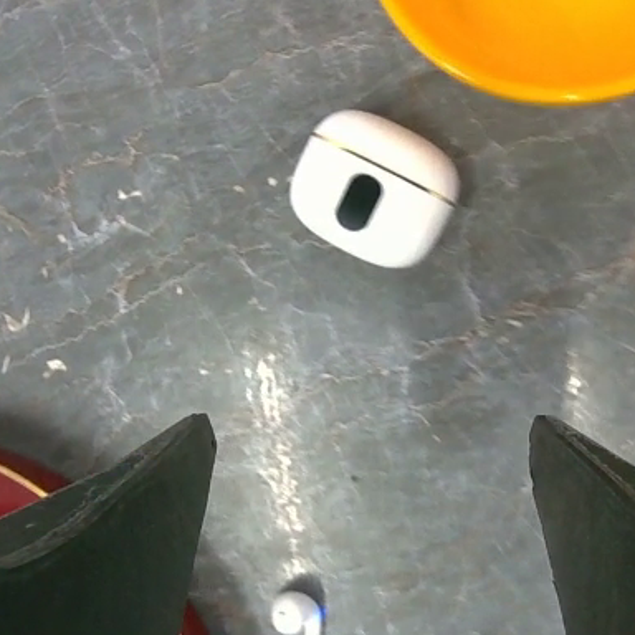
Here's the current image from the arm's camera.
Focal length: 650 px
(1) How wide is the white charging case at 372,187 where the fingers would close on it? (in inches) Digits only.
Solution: 2.1
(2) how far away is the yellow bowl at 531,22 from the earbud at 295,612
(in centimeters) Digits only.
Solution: 22.3
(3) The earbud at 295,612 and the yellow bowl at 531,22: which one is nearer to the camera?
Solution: yellow bowl
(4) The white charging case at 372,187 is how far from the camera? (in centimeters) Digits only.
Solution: 20.9
